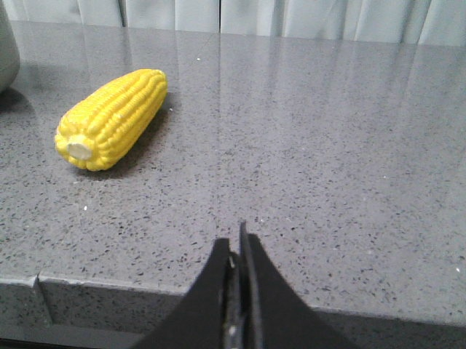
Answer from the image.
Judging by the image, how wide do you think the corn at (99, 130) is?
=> Something like 5.1 cm.
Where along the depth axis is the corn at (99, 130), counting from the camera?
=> 25.2 cm or so.
